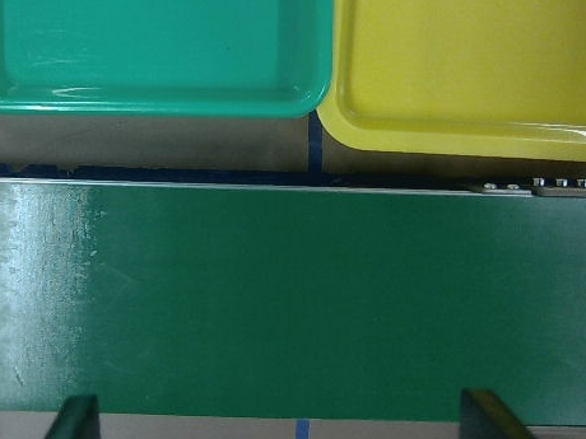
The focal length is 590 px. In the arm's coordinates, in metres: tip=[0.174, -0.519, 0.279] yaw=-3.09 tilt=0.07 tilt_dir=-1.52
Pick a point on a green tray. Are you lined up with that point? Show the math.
Green tray: pixel (115, 0)
Where the gripper would land: (252, 271)
Error right in the image ≈ -0.092 m
Error up in the image ≈ 0.184 m
Image right, in the arm's axes = (cos(yaw), sin(yaw)) = (cos(-3.09), sin(-3.09)) = (-0.999, -0.052)
Image up, in the arm's axes = (-sin(yaw), cos(yaw)) = (0.052, -0.999)
Move = error right · image right + error up · image up = -0.092 · (-0.999, -0.052) + 0.184 · (0.052, -0.999) = (0.101, -0.179) m
Target = tip + move = (0.174, -0.519) + (0.101, -0.179) = (0.275, -0.698) m
Length of the move = √(0.101² + (-0.179)²) = 0.206 m
Lined up (within 0.02 m)? 0.206 ≥ 0.02, so no
